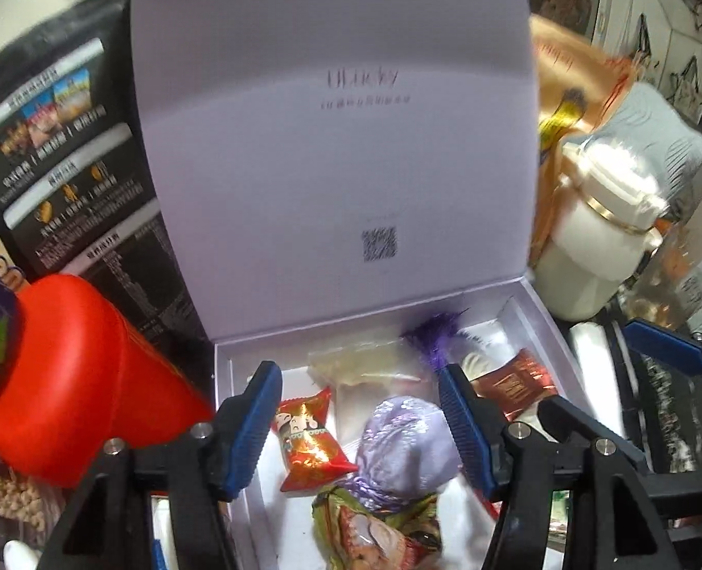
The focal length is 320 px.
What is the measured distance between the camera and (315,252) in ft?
0.549

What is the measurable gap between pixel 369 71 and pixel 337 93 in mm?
19

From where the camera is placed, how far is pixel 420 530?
0.131 m

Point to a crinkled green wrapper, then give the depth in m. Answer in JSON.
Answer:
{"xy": [379, 539], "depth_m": 0.114}

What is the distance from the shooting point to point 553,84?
0.471 ft

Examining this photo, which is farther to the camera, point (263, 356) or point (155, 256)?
point (263, 356)

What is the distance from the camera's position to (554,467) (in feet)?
0.185

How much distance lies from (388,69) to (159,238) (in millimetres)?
154

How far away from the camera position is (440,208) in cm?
16.8

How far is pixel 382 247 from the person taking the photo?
174 mm

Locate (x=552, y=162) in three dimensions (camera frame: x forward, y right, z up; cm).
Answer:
(16.7, 13.3, 8.1)

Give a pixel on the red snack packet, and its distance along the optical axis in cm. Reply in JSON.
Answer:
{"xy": [310, 443], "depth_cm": 16.8}

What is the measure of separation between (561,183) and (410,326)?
15.1cm

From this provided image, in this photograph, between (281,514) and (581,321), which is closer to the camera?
(281,514)

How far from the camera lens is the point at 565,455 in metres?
0.060

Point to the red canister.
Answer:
(80, 379)

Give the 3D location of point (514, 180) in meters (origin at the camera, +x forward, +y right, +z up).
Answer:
(0.168, 0.100, 0.064)

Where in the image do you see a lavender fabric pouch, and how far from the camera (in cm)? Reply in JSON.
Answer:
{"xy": [408, 443], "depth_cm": 15.3}

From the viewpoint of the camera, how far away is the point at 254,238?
156 mm

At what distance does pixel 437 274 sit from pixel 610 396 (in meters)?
0.185
